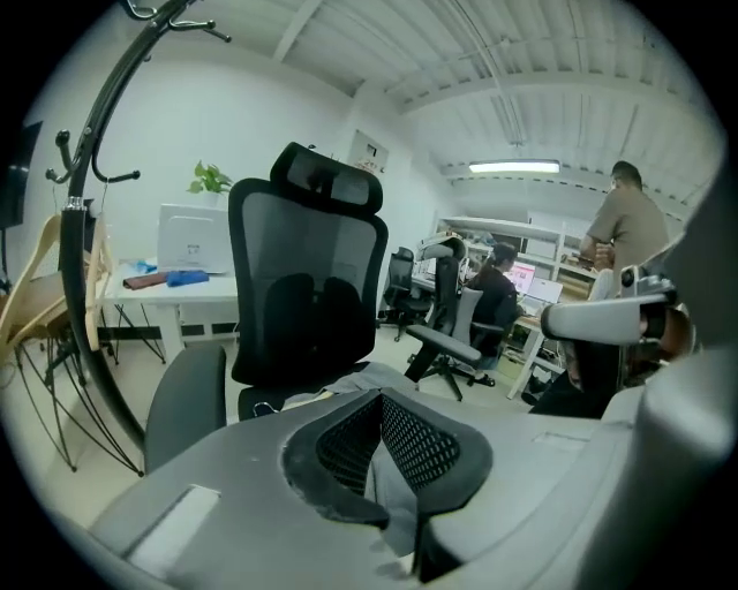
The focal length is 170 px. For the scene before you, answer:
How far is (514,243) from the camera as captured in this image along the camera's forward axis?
2.349 metres

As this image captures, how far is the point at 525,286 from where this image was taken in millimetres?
1588

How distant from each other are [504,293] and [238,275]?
4.889 ft

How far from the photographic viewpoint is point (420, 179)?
2243mm

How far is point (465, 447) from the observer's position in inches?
1.80

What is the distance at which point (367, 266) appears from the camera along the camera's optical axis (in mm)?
608

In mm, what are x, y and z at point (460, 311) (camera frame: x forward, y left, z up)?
(1091, -588, -101)

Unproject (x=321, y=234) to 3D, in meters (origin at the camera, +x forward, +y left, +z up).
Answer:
(0.490, 0.154, 0.186)

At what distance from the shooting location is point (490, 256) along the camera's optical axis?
1.245 meters

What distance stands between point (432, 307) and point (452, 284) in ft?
0.903

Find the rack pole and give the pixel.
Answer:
(74, 277)

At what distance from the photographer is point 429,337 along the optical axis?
507mm

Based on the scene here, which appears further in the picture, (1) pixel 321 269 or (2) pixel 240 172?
(2) pixel 240 172

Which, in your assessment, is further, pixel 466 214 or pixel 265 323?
pixel 466 214

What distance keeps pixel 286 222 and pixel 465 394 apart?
5.393 feet

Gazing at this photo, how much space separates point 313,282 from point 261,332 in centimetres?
19.4

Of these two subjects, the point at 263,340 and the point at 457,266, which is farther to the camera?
the point at 457,266

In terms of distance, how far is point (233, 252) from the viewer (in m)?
0.340
